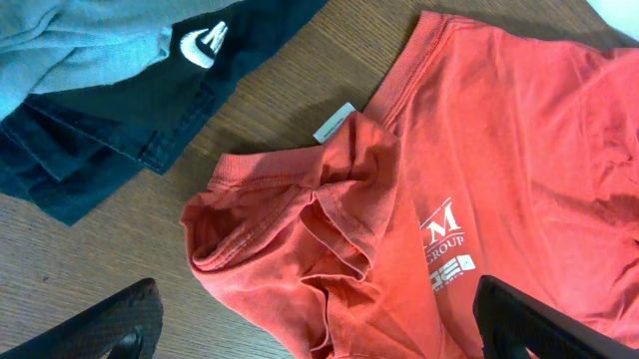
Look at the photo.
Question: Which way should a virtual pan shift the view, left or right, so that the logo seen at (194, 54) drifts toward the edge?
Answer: right

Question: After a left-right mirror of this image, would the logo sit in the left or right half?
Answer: right

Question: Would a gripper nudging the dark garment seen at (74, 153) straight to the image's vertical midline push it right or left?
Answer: right

